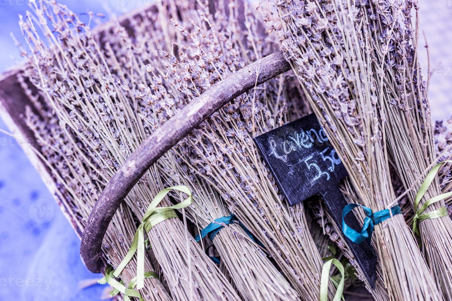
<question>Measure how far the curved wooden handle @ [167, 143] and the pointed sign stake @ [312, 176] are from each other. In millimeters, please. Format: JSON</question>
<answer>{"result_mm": 161}</answer>
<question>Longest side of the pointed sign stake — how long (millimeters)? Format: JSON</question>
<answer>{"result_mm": 199}</answer>
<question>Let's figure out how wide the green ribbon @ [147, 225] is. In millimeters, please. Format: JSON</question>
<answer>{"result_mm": 12}</answer>
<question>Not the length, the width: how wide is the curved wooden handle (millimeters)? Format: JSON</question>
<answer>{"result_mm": 21}</answer>
